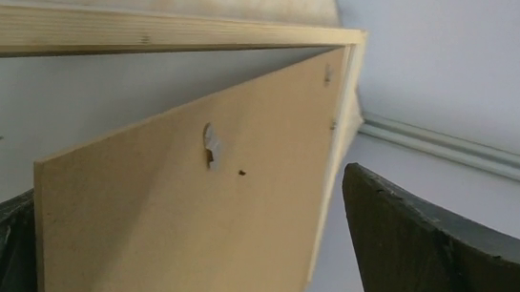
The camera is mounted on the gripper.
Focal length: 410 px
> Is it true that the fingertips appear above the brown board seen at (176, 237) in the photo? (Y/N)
Y
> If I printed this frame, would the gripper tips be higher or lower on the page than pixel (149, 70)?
lower
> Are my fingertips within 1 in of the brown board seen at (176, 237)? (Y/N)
N
